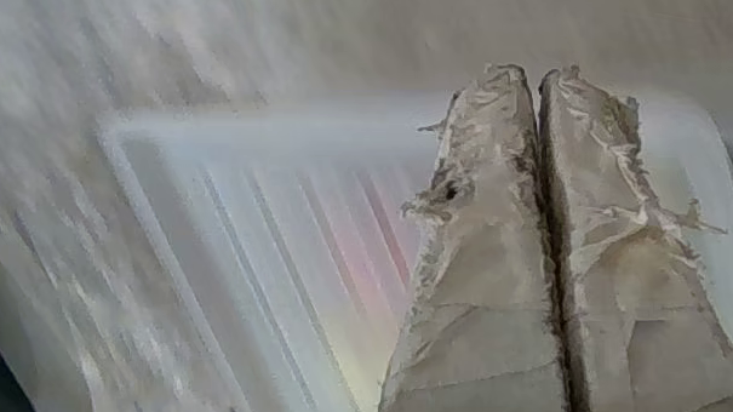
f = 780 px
pixel [156, 124]-pixel [64, 179] closer to camera: pixel [156, 124]
pixel [73, 35]-pixel [82, 241] closer to camera: pixel [73, 35]
pixel [210, 51]-pixel [722, 136] closer to camera: pixel [722, 136]
pixel [252, 12] distance from pixel [210, 51] (cm): 5
